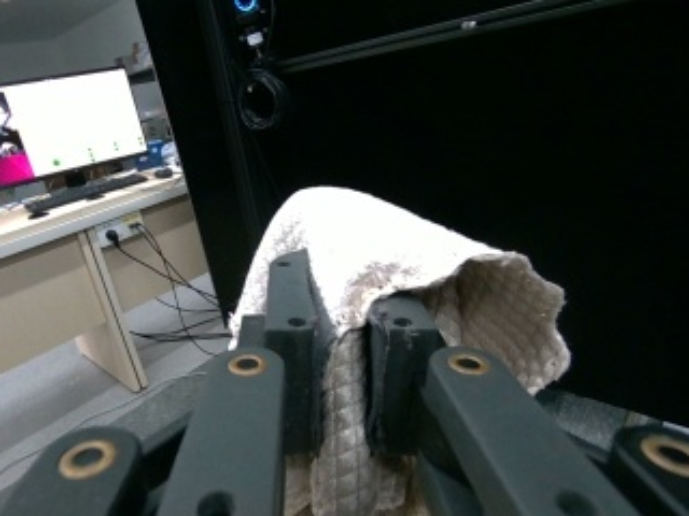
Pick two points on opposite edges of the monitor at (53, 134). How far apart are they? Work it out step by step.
True size ≈ 36.1 cm
Endpoints: (44, 77), (60, 174)
Size in pixels = √((60 − 44)² + (174 − 77)²) = 98 px
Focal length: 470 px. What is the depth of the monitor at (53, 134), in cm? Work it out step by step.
Distance = focal length × true size ÷ size in pixels = 470 × 36.1 ÷ 98 = 173.1 cm
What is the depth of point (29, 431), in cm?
173.6
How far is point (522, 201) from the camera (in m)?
1.07
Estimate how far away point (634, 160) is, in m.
0.91
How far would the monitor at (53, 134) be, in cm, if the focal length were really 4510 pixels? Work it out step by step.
Distance = focal length × true size ÷ size in pixels = 4510 × 36.1 ÷ 98 = 1661.3 cm
